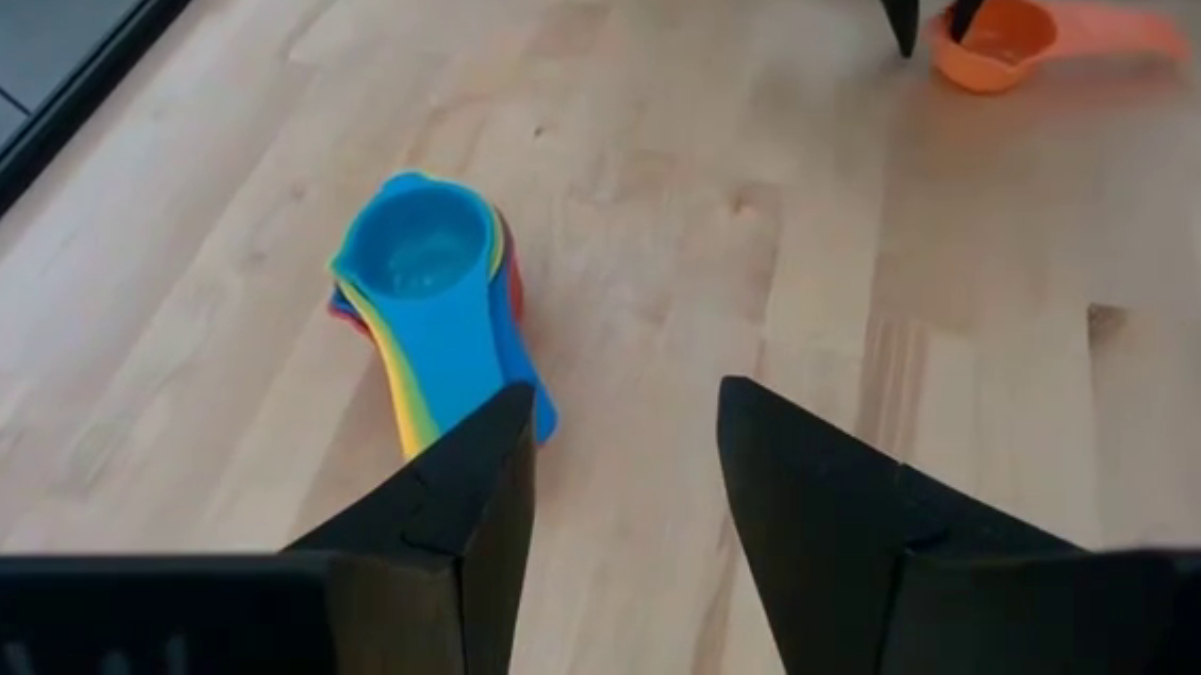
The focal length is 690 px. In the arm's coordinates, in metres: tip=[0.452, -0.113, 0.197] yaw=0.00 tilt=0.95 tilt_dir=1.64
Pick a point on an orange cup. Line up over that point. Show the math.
Orange cup: at (1027, 33)
Going straight down, the gripper lands at: (646, 625)
Error right in the image ~ 0.233 m
Error up in the image ~ 0.292 m
Image right, in the arm's axes = (cos(yaw), sin(yaw)) = (cos(0.00), sin(0.00)) = (1.000, 0.000)
Image up, in the arm's axes = (-sin(yaw), cos(yaw)) = (0.000, 1.000)
Move = error right * image right + error up * image up = 0.233 * (1.000, 0.000) + 0.292 * (0.000, 1.000) = (0.233, 0.292) m
Goal = tip + move = (0.452, -0.113) + (0.233, 0.292) = (0.685, 0.179) m
Distance to move = sqrt(0.233**2 + 0.292**2) = 0.374 m
Lined up before moving (within 0.02 m)? 0.374 >= 0.02, so no
